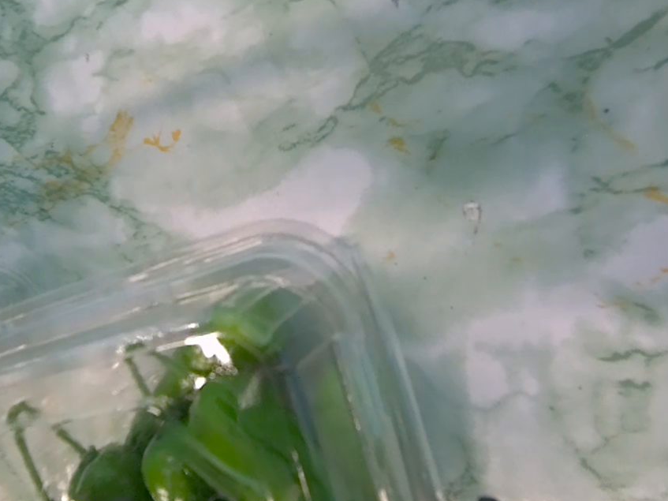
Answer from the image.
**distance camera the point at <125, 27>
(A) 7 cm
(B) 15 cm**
B

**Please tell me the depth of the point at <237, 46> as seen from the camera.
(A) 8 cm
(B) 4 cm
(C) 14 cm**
C

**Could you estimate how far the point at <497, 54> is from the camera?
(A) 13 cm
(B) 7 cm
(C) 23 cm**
A

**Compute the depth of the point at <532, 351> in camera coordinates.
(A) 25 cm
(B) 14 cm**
B

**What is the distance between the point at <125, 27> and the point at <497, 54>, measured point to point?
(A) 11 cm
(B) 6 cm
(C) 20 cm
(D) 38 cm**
A

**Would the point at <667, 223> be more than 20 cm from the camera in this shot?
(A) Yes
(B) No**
B

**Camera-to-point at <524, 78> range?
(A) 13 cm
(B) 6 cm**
A

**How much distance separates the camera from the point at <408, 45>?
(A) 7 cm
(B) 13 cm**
B

